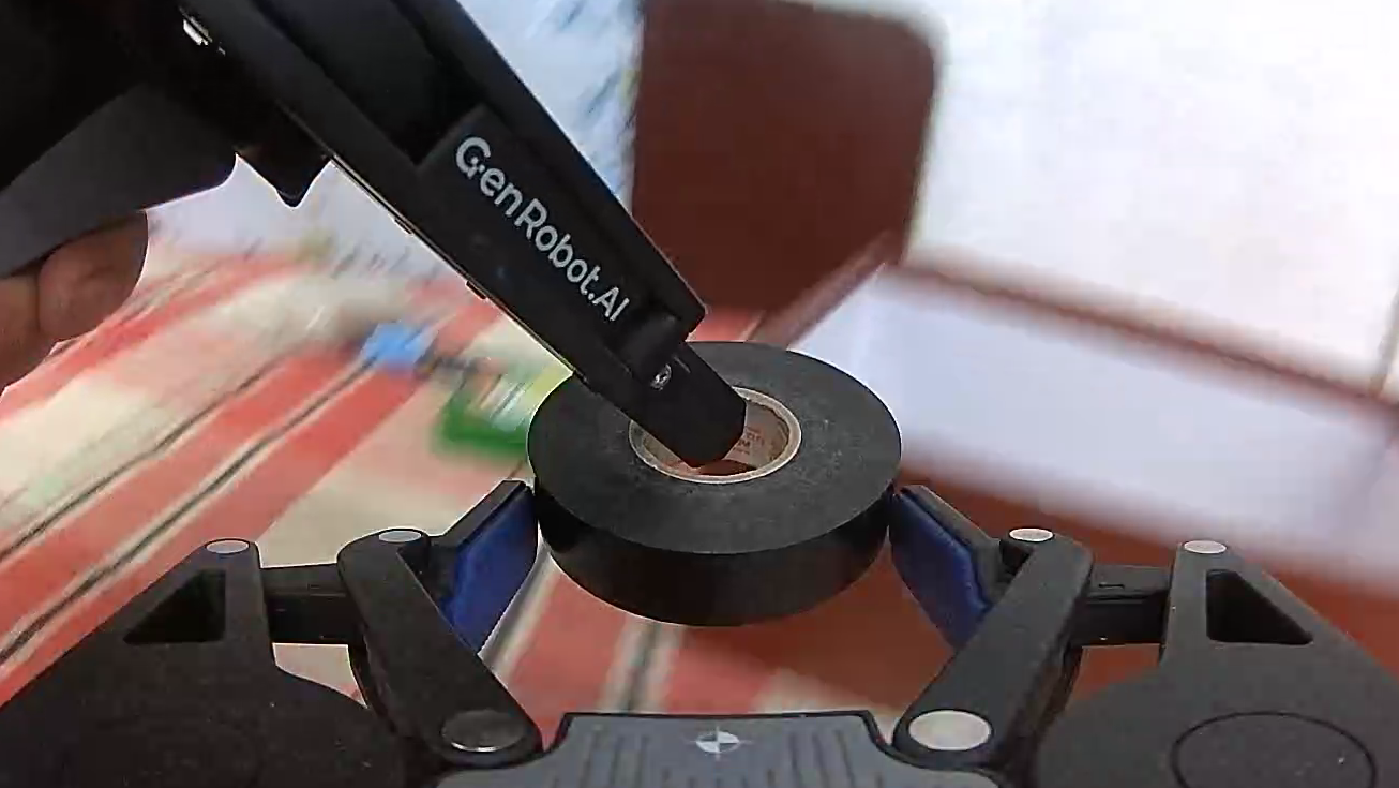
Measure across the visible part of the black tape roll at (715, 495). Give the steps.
Real size ≈ 5.7 cm
Edges: (538, 512), (900, 457)
Size in pixels = √((900 - 538)² + (512 - 457)²) = 366 px
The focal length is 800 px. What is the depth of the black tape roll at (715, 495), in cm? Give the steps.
Depth = focal length · real size / size in pixels = 800 · 5.7 / 366 = 12.5 cm
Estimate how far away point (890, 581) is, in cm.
21.9
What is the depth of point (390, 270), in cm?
59.3
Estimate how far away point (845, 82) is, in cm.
52.3
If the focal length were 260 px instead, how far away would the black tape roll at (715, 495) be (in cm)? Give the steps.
Depth = focal length · real size / size in pixels = 260 · 5.7 / 366 = 4.0 cm
